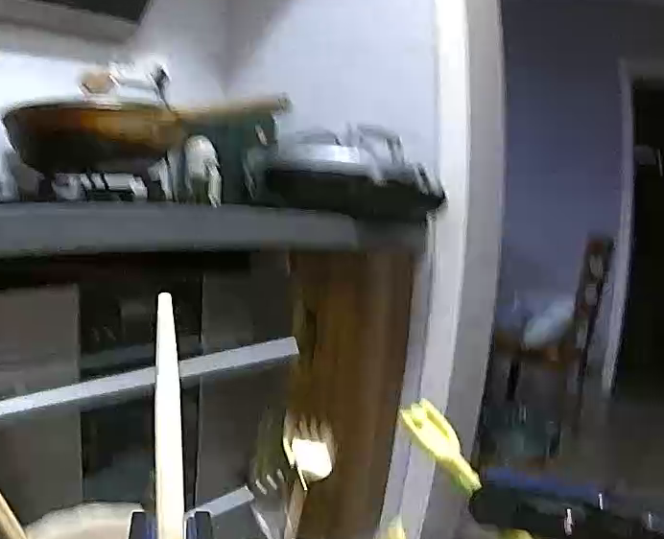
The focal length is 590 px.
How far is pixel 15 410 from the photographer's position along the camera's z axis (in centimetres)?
48.0

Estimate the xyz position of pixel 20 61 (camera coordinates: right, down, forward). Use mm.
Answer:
(-594, -457, 1043)

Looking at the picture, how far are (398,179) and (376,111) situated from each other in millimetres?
361

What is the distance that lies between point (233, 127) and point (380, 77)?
35.1cm

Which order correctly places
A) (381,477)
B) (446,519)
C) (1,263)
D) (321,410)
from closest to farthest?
(1,263), (321,410), (381,477), (446,519)

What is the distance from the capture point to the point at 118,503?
0.652 m

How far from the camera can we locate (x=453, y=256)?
1225 mm

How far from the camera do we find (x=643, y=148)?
3278 mm

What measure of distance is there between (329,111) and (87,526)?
1252 millimetres

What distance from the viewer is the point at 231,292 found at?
79.2 centimetres

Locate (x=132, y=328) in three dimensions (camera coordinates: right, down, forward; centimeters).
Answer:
(-22.8, 6.6, 65.1)

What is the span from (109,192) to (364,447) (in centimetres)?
70.5

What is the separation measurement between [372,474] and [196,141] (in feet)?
2.687

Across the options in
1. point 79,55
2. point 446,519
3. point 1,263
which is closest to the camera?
point 1,263

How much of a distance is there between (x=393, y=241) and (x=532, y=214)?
2.706 m

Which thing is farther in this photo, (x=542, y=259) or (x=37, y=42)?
(x=542, y=259)

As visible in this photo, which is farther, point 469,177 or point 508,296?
point 508,296

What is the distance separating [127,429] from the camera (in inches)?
25.74

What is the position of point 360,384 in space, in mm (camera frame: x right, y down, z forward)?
(57, 215, 1122)

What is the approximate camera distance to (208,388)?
0.766 m

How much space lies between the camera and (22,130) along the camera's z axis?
0.830 meters

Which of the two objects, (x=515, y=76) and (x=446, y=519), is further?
(x=515, y=76)

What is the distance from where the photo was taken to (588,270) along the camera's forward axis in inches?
84.02
